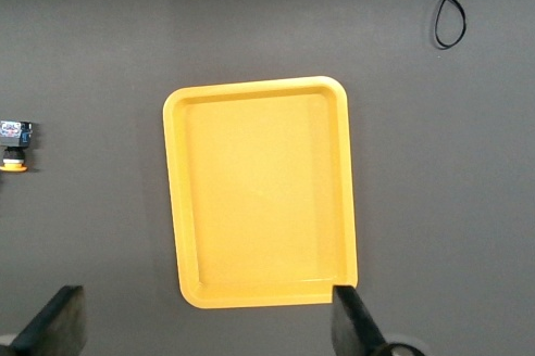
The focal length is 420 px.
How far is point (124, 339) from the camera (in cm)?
68.9
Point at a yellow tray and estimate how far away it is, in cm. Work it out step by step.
Position in the image: (260, 150)
Opposite edges: (252, 83), (270, 304)
Size in the image = sqrt((270 - 252)**2 + (304 - 83)**2) = 222 px
Physical size ~ 33.2 cm
Distance from the camera = focal length * physical size / size in the image = 420 * 33.2 / 222 = 62.8 cm
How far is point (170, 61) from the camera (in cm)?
64.0
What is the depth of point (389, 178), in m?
0.625
